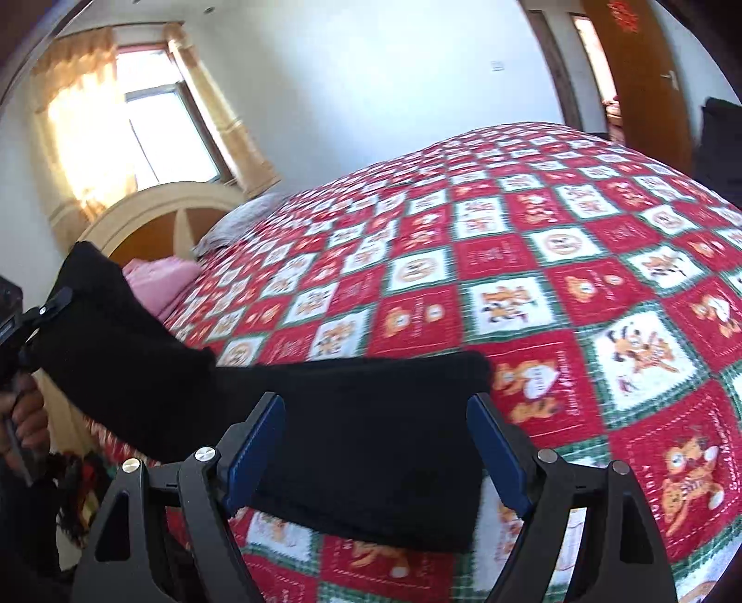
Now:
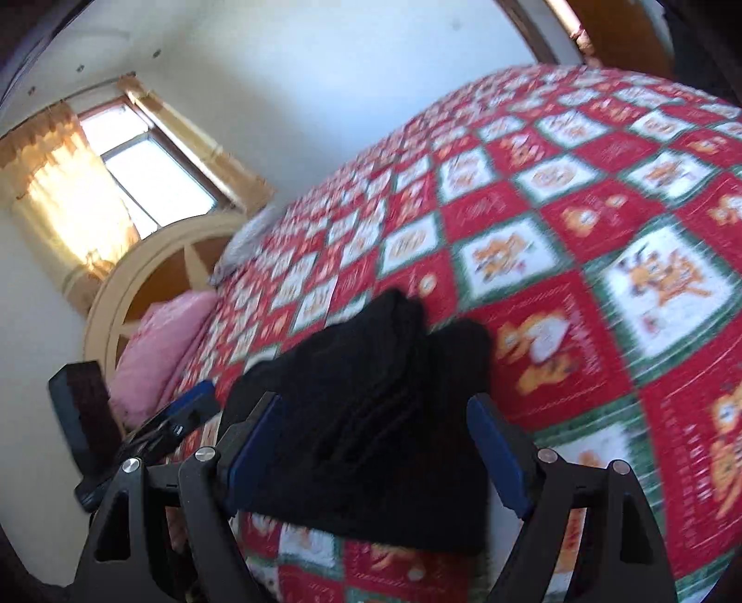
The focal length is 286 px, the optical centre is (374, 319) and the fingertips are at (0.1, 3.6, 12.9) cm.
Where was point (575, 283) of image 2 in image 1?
[569, 341]
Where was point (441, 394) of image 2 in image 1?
[443, 412]
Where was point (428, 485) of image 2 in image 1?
[423, 489]
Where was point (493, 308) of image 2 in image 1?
[495, 346]
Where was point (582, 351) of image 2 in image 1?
[567, 397]
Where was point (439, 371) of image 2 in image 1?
[443, 391]
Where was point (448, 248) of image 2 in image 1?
[457, 284]
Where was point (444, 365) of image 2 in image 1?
[448, 387]
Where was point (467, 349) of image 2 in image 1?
[468, 376]
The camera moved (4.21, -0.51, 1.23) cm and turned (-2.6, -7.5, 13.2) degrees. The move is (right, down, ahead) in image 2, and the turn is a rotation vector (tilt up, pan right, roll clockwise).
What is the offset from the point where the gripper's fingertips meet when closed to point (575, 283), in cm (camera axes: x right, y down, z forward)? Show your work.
Same point in image 1: (569, 341)
Lens distortion: too large to triangulate
Estimated depth ≈ 15.0 cm
Right of the camera ≈ 13.0 cm
Down from the camera ≈ -2.3 cm
From the fingertips = (right, down, depth) - fingertips = (13.0, -2.3, 15.0) - (0.1, 3.6, 12.9) = (12.9, -5.9, 2.1) cm
Would closing now pinch that exact spot? no
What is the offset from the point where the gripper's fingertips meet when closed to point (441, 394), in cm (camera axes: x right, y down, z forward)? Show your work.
Same point in image 1: (443, 412)
Lens distortion: small
Corrected for the turn = (443, 412) rotated by (2.6, 7.5, -13.2) degrees = (502, 379)
Parallax in x = 502 - 441 = 61 px
Pixels from centre = 502 - 374 = 128 px
Depth = (focal length × move right - pixels from centre × move ahead) / parallax = (286 × 4.21 - 128 × 1.23) / 61 = (1204.06 - 157.44) / 61 = 1046.62 / 61 = 17.2 cm
Right of the camera ≈ 4.2 cm
Down from the camera ≈ 4.8 cm
From the fingertips = (right, down, depth) - fingertips = (4.2, 4.8, 17.2) - (0.1, 3.6, 12.9) = (4.1, 1.2, 4.3) cm
Would closing now pinch that exact spot? no
